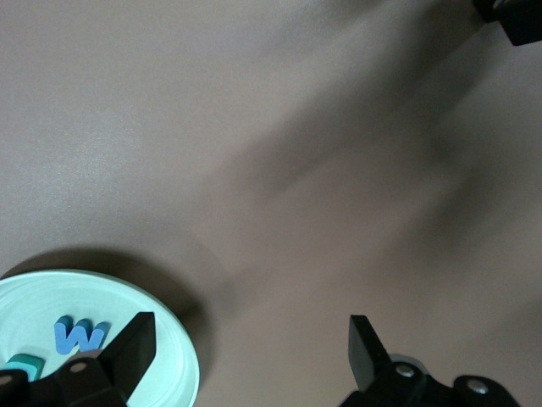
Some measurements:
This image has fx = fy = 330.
Which way should the wrist camera pan, left or right, to push the mint green plate seen at column 35, row 298 out of the image soonest? -> right
If the camera were rotated 180 degrees about its viewing axis, would the blue W-shaped letter appear to the right of the gripper? -> yes
Suppose I mirror this picture across its horizontal axis. Would the blue W-shaped letter then appear on the right or left? -> left
